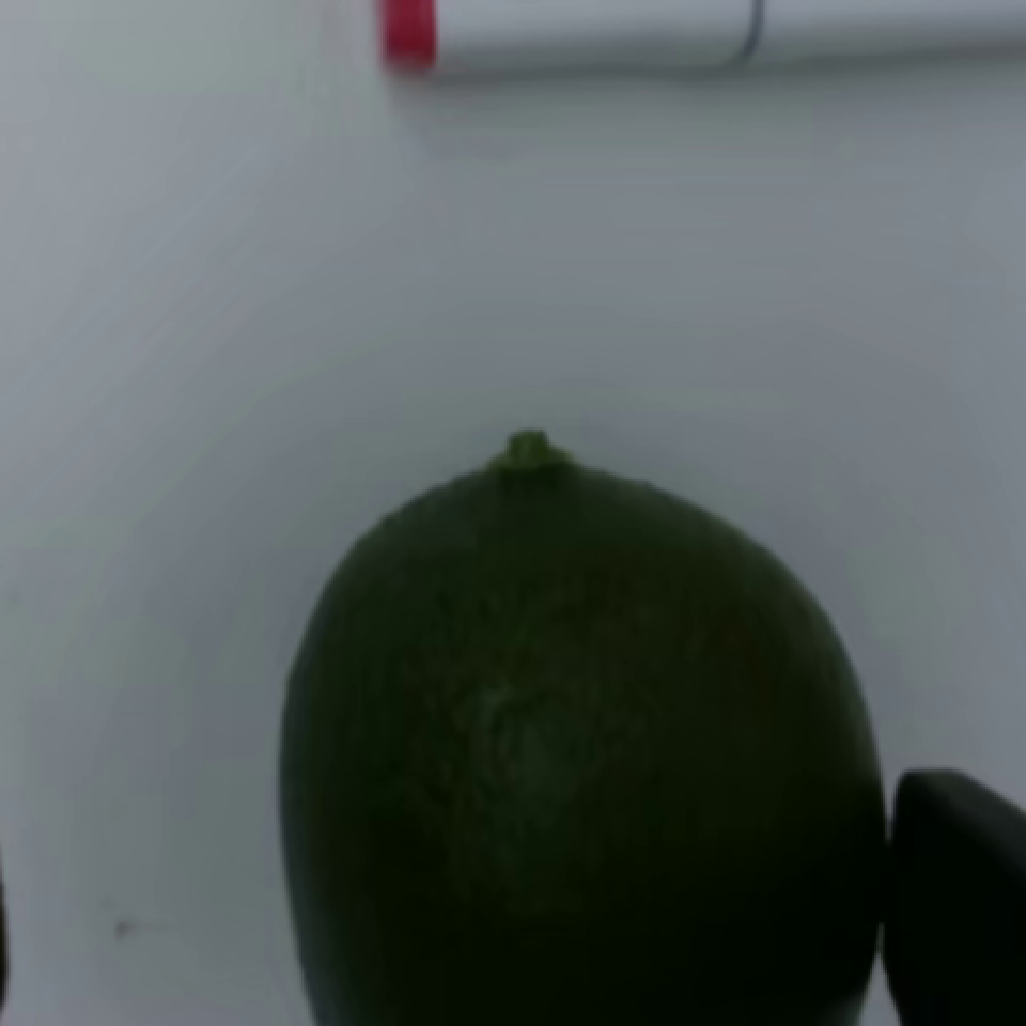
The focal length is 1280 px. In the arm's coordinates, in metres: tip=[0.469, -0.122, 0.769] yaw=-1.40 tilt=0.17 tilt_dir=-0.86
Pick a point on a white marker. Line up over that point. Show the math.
White marker: pixel (441, 37)
Spot straight below the gripper: (451, 854)
Gap right in the picture ≈ 0.005 m
Gap up in the picture ≈ 0.072 m
Picture right, in the arm's axes = (cos(yaw), sin(yaw)) = (cos(-1.40), sin(-1.40)) = (0.170, -0.985)
Picture up, in the arm's axes = (-sin(yaw), cos(yaw)) = (0.985, 0.170)
Move = gap right × picture right + gap up × picture up = 0.005 × (0.170, -0.985) + 0.072 × (0.985, 0.170) = (0.072, 0.007) m
Goal = tip + move = (0.469, -0.122) + (0.072, 0.007) = (0.541, -0.115) m
Distance to move = √(0.072² + 0.007²) = 0.072 m
Lined up already (within 0.02 m)? 0.072 ≥ 0.02, so no
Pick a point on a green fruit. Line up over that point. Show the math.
Green fruit: pixel (580, 789)
Spot straight below the gripper: (451, 854)
Gap right in the picture ≈ 0.005 m
Gap up in the picture ≈ 0.017 m
Picture right, in the arm's axes = (cos(yaw), sin(yaw)) = (cos(-1.40), sin(-1.40)) = (0.170, -0.985)
Picture up, in the arm's axes = (-sin(yaw), cos(yaw)) = (0.985, 0.170)
Move = gap right × picture right + gap up × picture up = 0.005 × (0.170, -0.985) + 0.017 × (0.985, 0.170) = (0.018, -0.002) m
Goal = tip + move = (0.469, -0.122) + (0.018, -0.002) = (0.487, -0.124) m
Distance to move = √(0.018² + (-0.002)²) = 0.018 m
Lined up already (within 0.02 m)? 0.018 < 0.02, so yes
